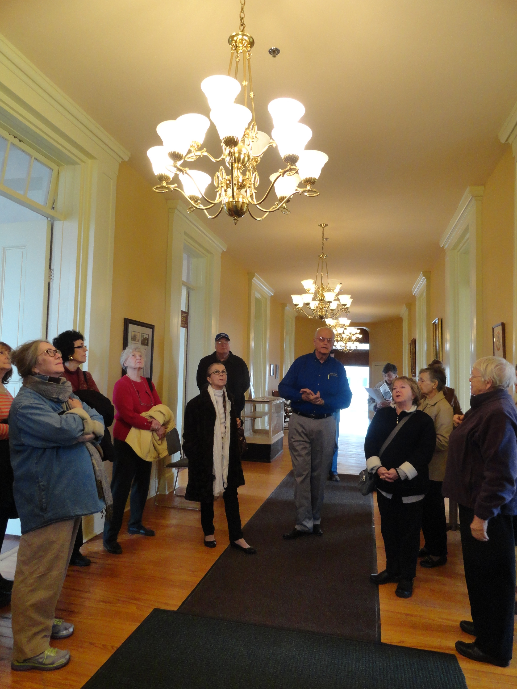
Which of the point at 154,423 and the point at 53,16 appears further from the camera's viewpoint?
the point at 154,423

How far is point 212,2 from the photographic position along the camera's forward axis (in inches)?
103

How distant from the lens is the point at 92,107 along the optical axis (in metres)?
3.72

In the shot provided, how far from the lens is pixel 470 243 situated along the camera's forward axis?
5.22m

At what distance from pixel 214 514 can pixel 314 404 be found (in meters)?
1.68

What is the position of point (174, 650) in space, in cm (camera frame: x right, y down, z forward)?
(-42, 153, 239)

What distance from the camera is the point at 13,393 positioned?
4.08m

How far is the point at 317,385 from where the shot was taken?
420 centimetres

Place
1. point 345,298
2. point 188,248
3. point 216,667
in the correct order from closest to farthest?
point 216,667
point 188,248
point 345,298

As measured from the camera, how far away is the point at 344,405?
4203 millimetres

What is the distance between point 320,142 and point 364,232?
9.34 feet

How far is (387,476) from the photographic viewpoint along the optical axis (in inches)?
119

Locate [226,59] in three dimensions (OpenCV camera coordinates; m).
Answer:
(-0.21, -1.86, 3.12)

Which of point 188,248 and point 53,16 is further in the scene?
point 188,248

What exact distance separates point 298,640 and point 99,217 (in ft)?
11.4

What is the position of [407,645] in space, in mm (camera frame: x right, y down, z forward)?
(786, 1585, 2518)

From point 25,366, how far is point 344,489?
457cm

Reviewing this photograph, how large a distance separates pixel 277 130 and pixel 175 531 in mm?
3359

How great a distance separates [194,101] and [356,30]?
1313 mm

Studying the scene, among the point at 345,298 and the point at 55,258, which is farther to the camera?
the point at 345,298

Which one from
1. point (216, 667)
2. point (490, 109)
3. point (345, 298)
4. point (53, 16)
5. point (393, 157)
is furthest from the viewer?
point (345, 298)

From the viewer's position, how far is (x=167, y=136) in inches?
104

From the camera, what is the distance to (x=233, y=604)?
291 centimetres
